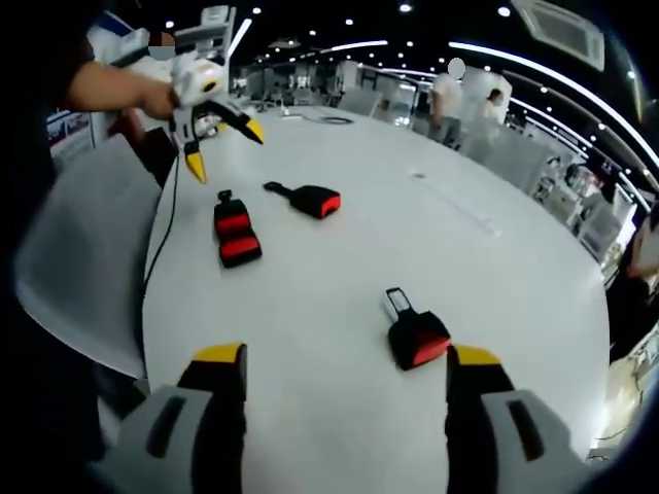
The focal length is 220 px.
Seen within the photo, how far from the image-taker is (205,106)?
0.241 meters

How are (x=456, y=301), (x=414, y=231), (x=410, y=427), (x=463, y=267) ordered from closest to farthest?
(x=410, y=427)
(x=456, y=301)
(x=463, y=267)
(x=414, y=231)

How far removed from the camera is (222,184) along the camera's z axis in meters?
0.399

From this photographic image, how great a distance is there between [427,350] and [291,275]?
167 mm

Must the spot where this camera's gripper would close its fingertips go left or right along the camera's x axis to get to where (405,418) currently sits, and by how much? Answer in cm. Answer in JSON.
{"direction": "right", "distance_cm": 5.6}

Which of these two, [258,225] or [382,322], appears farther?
[258,225]

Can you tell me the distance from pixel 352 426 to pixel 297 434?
4.6 centimetres

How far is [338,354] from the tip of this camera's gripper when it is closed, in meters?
0.070

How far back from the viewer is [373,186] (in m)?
0.438

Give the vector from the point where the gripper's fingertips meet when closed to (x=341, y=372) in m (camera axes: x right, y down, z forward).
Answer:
(0.000, 0.045, 0.049)

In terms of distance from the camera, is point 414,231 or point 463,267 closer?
point 463,267

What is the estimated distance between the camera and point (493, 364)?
0.061m

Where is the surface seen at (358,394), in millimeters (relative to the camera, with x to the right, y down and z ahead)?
(19, 123, 160)

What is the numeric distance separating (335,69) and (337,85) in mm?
543

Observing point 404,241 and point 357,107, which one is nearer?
point 404,241

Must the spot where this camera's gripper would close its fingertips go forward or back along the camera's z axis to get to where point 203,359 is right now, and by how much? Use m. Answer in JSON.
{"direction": "back", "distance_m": 0.058}

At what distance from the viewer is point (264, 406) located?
14.2 centimetres

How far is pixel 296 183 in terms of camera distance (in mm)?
414

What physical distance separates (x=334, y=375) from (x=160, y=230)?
35.1 cm

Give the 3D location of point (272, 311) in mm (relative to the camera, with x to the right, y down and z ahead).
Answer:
(-66, 60, 212)

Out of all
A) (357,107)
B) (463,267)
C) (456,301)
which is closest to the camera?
(456,301)

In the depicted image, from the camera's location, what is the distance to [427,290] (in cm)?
25.2

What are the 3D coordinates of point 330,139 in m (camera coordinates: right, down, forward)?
(-0.024, -0.401, 0.699)

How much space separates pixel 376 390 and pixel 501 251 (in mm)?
355

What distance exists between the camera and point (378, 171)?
1.677 ft

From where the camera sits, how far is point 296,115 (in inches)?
42.96

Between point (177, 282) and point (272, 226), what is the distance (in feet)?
0.515
